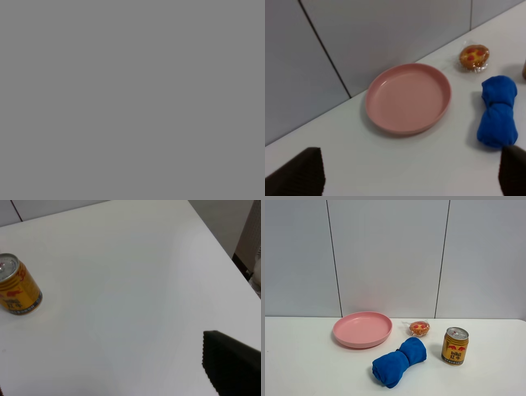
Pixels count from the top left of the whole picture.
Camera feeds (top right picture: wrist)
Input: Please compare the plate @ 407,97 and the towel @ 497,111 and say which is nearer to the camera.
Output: The towel
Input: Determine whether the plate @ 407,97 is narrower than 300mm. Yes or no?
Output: Yes
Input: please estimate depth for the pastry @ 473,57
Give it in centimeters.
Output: 59.8cm
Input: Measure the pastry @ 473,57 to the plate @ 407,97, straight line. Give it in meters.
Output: 0.188m
